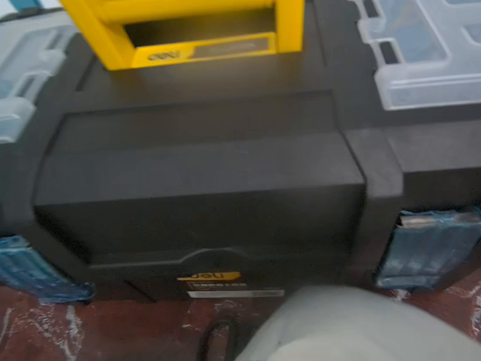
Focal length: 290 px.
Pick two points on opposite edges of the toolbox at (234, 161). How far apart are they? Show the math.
Real span: about 20.0 cm
Edge pixels: (234, 1), (235, 296)
Apparent span = sqrt((235 - 234)^2 + (296 - 1)^2) = 295 px
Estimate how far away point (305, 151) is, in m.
0.138
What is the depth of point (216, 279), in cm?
22.5
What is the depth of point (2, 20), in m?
0.232
